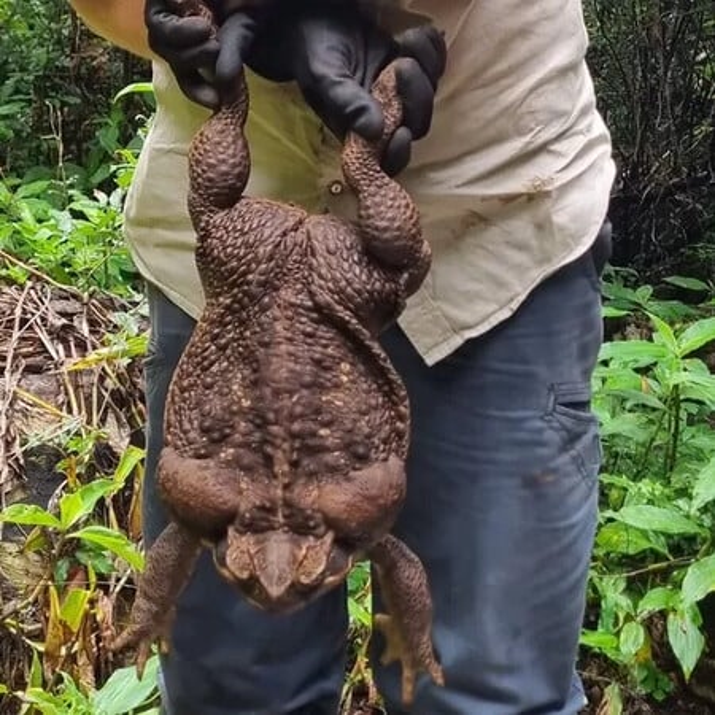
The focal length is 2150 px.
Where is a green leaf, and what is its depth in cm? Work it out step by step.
Position in the image: (657, 520)
Endpoints: (612, 514), (701, 528)
Span in the image = √((701 - 612)² + (528 - 514)²) = 90 px
Real span ≈ 9.0 cm
Distance = focal length × real span / span in the image = 2150 × 9.0 / 90 = 215.0 cm
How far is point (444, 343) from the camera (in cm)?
149.0
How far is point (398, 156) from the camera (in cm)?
123.6
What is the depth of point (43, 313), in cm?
261.8
